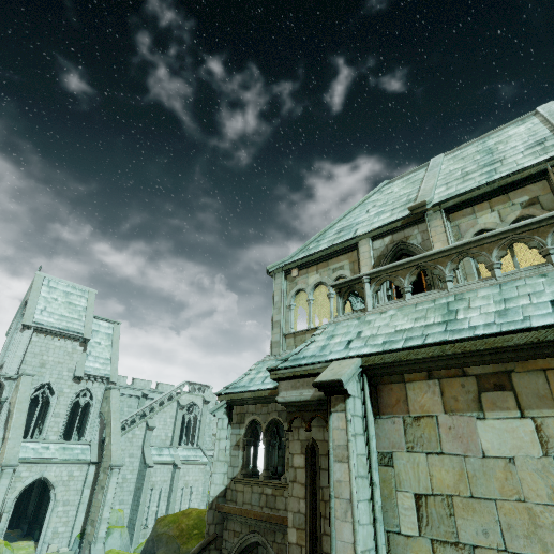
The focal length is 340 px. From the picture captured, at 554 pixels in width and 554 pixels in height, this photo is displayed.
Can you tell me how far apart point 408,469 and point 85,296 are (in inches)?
1390

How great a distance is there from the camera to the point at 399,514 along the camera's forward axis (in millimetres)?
6232

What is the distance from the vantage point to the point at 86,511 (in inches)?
1086

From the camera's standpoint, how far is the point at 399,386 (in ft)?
23.0

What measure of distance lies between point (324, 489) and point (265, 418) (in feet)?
15.6

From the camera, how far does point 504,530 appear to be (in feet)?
17.1

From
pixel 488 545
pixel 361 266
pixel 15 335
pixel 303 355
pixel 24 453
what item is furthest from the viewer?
pixel 15 335

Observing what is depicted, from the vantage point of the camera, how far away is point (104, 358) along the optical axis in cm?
3312

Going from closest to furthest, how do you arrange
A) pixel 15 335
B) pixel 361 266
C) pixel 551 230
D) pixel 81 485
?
pixel 551 230 < pixel 361 266 < pixel 81 485 < pixel 15 335

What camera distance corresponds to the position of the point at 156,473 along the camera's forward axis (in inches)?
1303

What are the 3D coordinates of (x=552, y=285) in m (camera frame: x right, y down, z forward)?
(5.00, 0.15, 6.23)

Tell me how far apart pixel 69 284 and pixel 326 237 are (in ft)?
94.7

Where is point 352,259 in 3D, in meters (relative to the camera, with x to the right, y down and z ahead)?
(2.90, -0.68, 13.19)

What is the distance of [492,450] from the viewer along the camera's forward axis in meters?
5.65

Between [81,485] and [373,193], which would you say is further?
[81,485]

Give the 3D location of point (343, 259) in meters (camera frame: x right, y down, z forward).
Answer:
(2.62, -0.69, 13.48)

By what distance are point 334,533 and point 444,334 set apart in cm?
405

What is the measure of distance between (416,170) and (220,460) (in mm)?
15926

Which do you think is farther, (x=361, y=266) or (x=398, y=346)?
(x=361, y=266)

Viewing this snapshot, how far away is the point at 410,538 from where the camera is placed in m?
5.99

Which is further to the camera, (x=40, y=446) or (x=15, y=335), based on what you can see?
(x=15, y=335)

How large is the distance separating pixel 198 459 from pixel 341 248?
106ft

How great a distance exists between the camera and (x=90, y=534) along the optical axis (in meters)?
25.0
